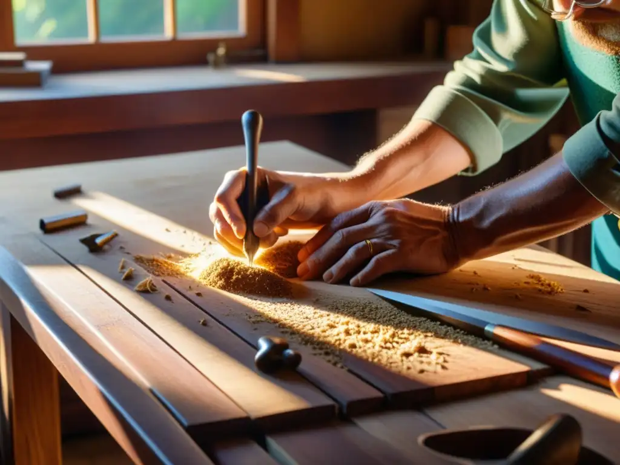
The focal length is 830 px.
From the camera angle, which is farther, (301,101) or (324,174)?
(301,101)

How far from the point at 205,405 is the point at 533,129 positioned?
1107 millimetres

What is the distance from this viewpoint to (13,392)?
57.0 inches

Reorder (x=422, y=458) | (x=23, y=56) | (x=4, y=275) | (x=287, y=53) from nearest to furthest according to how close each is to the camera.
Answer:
(x=422, y=458) < (x=4, y=275) < (x=23, y=56) < (x=287, y=53)

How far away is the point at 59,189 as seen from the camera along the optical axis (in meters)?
1.71

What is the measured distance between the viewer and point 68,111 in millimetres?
2375

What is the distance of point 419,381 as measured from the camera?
0.92 m

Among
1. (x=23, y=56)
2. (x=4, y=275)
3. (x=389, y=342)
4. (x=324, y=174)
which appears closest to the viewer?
(x=389, y=342)

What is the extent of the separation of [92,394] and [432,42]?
265 cm

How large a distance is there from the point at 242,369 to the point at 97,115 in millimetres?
1638

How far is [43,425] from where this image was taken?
1.50 m

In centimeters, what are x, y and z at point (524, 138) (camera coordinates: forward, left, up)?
(176, -46, 20)

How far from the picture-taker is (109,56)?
2.89 meters

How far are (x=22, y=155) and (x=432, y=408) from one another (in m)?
2.02

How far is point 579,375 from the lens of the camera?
3.14 feet

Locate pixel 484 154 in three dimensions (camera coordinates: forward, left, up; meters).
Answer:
(1.66, -0.35, 0.16)

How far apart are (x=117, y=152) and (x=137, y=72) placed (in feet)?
1.05

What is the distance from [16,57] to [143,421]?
1.97 meters

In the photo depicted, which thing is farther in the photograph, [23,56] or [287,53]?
[287,53]

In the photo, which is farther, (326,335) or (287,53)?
(287,53)

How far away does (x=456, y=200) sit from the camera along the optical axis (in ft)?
11.0

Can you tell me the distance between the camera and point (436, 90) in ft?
5.48

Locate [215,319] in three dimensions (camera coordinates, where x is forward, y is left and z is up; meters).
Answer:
(1.10, 0.13, -0.12)
